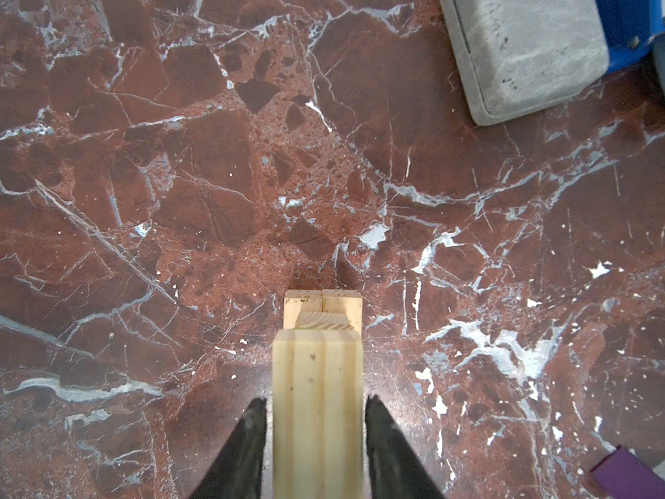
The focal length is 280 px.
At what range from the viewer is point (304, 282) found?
0.676ft

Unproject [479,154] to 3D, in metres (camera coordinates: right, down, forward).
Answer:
(0.103, -0.063, 0.209)

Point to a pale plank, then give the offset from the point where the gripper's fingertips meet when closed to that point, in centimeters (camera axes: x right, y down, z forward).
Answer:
(317, 389), offset (0.3, -1.2, -1.0)

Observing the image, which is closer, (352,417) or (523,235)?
(352,417)

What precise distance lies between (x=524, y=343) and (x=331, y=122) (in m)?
0.203

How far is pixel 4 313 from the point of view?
20.0 centimetres

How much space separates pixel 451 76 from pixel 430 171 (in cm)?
6.5

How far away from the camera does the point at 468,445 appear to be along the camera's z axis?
0.209 metres

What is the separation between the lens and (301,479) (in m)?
0.081

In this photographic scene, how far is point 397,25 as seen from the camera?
0.207 meters

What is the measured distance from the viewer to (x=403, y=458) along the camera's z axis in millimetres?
68

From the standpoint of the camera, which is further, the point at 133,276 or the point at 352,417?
the point at 133,276

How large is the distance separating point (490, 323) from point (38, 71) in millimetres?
383

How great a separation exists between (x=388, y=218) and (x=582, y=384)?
0.174m

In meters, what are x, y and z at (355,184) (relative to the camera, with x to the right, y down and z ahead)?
(0.015, -0.044, 0.207)

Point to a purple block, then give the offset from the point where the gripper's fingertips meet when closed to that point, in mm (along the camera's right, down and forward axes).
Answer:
(631,479), offset (206, 92, 108)

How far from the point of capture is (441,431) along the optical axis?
0.208m

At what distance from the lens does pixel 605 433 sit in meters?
0.211
